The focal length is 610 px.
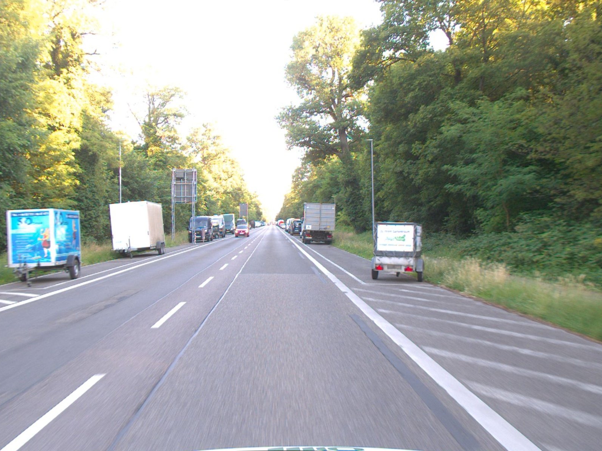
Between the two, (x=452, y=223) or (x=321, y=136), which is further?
(x=321, y=136)

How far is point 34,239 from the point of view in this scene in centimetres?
1756

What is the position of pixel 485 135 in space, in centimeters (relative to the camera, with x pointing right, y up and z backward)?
(777, 362, -2580)

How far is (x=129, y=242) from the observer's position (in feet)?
103

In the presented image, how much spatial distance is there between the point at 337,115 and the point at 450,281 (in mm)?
56280

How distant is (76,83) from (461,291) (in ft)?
116

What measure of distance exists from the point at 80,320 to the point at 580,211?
21.2 meters

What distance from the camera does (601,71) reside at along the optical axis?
70.0 ft

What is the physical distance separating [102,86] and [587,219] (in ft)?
115

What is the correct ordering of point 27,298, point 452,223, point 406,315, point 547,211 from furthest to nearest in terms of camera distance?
point 452,223 → point 547,211 → point 27,298 → point 406,315

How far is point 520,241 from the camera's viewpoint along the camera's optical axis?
22.5 m

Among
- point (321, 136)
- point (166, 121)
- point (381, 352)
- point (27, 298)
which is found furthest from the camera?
point (166, 121)

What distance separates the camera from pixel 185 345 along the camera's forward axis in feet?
25.9

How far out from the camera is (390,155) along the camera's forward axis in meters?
38.0

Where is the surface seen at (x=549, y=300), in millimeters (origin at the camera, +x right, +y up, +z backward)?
(4520, -1300, -11174)

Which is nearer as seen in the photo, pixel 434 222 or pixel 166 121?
pixel 434 222

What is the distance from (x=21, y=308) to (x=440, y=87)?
1120 inches

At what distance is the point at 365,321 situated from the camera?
10083 mm

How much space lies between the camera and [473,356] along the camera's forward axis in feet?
24.8

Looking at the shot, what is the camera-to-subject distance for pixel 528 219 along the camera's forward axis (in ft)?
76.3

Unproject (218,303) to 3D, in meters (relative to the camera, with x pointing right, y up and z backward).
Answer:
(-1.65, -1.48, -12.05)

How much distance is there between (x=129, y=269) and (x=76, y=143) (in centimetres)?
2070
